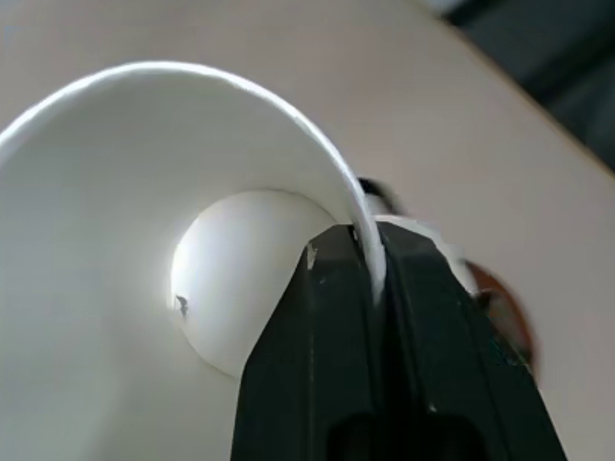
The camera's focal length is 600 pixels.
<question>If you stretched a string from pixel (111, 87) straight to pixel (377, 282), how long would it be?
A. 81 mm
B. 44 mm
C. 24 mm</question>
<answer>B. 44 mm</answer>
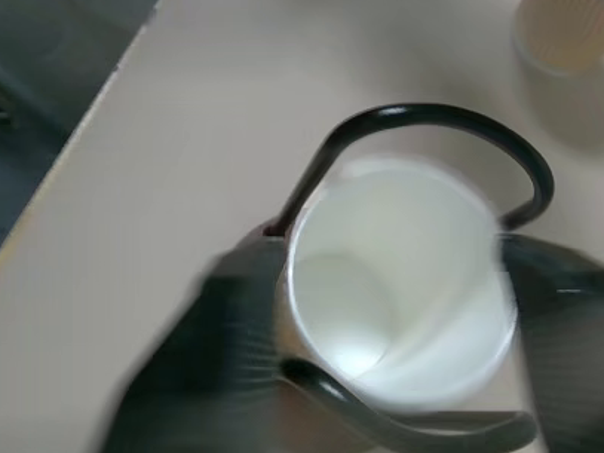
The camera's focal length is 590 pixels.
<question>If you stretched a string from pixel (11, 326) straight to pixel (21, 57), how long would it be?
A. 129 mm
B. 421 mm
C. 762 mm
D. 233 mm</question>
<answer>D. 233 mm</answer>
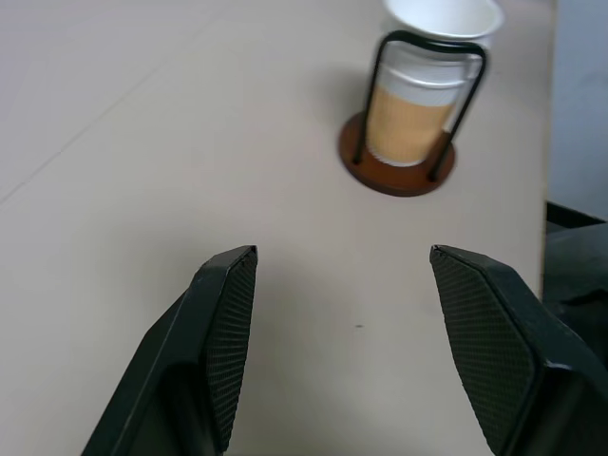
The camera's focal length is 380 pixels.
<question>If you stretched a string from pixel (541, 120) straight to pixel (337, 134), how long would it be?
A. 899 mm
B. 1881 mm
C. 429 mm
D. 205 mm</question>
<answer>D. 205 mm</answer>
